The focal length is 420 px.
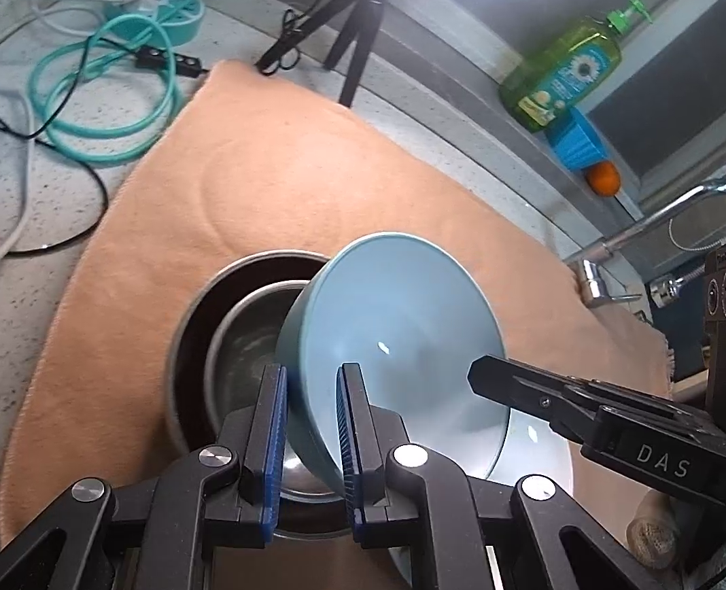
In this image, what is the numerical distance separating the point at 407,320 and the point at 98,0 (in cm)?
35.1

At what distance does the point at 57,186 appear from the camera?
0.233 metres

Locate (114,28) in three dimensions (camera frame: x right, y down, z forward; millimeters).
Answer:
(-242, -266, 296)

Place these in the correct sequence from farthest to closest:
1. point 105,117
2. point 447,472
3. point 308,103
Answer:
point 308,103 → point 105,117 → point 447,472

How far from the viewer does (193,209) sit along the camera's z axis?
0.259 m

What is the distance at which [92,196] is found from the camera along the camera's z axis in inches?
9.76

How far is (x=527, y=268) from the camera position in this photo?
48.0 cm

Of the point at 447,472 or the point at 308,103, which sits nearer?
the point at 447,472

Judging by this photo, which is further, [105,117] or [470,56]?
[470,56]

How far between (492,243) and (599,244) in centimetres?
20.5

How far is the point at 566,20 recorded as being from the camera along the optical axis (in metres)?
0.489

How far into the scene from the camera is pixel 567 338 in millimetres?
476

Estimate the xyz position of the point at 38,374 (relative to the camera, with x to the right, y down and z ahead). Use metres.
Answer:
(-0.163, 0.045, 0.162)

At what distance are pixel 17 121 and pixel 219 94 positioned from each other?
17.6 cm

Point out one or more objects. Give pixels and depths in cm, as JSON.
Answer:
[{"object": "steel bowl", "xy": [253, 353], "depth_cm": 19.1}]

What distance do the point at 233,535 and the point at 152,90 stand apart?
377 millimetres

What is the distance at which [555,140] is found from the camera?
594 mm

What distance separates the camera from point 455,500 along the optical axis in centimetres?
7.0
